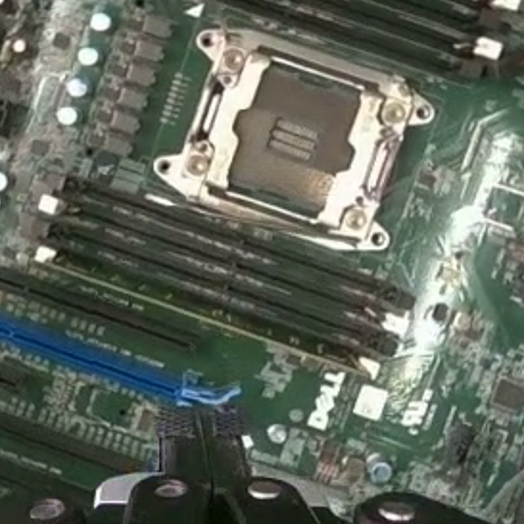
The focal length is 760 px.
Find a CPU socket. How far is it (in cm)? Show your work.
Position in the image: (292, 146)
Endpoints: (199, 108), (390, 171)
Size in the image = √((390 − 199)² + (171 − 108)²) = 201 px
Real size ≈ 8.3 cm
Distance = focal length × real size / size in the image = 760 × 8.3 / 201 = 31.4 cm
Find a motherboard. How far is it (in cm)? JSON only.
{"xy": [227, 162], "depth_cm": 31.6}
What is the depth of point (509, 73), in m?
0.298
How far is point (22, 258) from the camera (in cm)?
32.7
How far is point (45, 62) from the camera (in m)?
0.324
